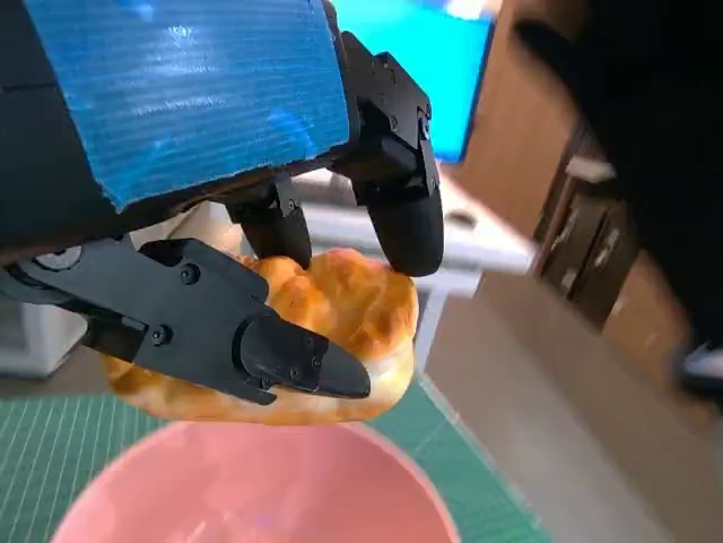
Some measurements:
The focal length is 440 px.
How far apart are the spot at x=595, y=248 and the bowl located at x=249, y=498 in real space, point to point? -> The actual distance between the spot at x=595, y=248 and the bowl located at x=249, y=498 is close to 8.2 feet.
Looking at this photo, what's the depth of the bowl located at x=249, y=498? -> The distance from the camera to the bowl located at x=249, y=498 is 1.0 feet.
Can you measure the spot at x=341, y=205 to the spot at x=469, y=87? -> The actual distance between the spot at x=341, y=205 and the spot at x=469, y=87 is close to 1.4 feet.
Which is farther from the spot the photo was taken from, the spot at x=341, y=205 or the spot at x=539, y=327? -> Depth comparison of the spot at x=341, y=205 and the spot at x=539, y=327: the farther is the spot at x=539, y=327.
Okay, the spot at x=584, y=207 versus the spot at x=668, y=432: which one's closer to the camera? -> Between the spot at x=584, y=207 and the spot at x=668, y=432, the one that comes first in depth is the spot at x=668, y=432.
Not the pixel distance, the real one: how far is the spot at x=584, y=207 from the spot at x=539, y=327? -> The straight-line distance between the spot at x=584, y=207 and the spot at x=539, y=327 is 2.5 feet.
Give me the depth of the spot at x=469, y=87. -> The spot at x=469, y=87 lies at roughly 3.4 feet from the camera.
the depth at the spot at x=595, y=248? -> The image puts the spot at x=595, y=248 at a depth of 7.8 feet.
